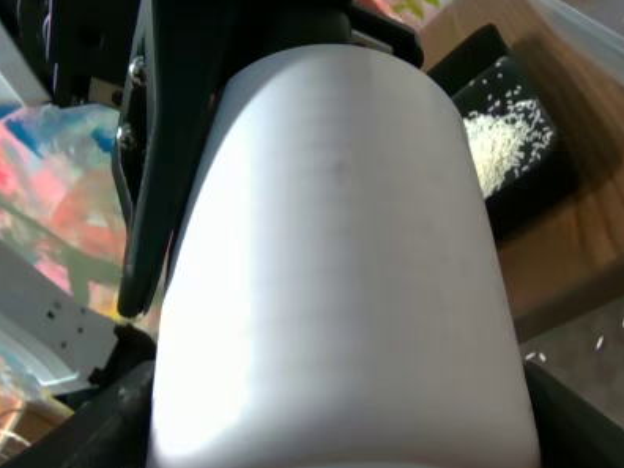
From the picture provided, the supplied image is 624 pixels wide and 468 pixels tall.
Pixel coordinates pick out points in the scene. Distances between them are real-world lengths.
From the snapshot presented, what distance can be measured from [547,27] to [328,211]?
54.1 centimetres

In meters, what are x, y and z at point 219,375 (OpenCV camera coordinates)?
(-0.012, 0.019, 0.070)

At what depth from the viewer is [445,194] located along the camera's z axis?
9.1 centimetres

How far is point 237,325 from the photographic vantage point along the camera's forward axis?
7.4 centimetres

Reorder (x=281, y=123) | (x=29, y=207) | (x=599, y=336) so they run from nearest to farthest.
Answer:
(x=281, y=123) < (x=599, y=336) < (x=29, y=207)

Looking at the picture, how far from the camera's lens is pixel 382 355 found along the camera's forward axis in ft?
0.225

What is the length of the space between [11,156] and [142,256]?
1.104m

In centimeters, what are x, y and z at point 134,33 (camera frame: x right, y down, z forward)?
(-4.8, -5.4, 14.1)

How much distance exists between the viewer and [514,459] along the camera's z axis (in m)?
0.068

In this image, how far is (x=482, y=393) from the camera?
7.1 cm

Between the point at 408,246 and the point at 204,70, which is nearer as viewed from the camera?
the point at 408,246

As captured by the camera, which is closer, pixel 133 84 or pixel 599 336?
pixel 133 84

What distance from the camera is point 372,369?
0.067 metres

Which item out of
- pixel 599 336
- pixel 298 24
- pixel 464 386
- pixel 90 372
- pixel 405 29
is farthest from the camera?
pixel 90 372

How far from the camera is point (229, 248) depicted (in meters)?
0.083

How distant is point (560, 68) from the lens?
1.499 ft

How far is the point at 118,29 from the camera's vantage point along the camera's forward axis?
0.458ft

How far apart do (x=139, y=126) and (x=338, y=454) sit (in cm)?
10.2

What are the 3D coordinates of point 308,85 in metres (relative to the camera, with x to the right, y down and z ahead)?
(-0.001, -0.029, 0.100)

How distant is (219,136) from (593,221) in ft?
1.020

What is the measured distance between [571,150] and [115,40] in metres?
0.354

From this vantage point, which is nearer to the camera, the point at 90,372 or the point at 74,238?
the point at 90,372

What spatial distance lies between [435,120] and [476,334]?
0.047m
